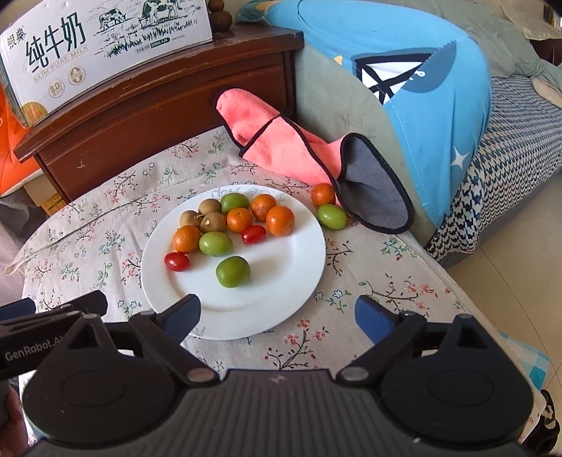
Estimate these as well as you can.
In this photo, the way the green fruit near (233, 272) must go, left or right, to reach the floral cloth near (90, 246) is left.
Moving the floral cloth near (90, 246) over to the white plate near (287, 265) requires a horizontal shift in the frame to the right.
